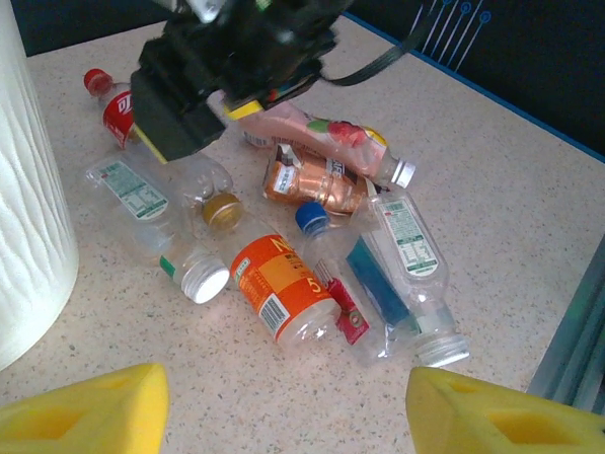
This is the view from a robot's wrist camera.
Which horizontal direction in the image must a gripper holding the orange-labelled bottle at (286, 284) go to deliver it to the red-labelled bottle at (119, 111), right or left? left
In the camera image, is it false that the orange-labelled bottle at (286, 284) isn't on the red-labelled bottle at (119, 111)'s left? no
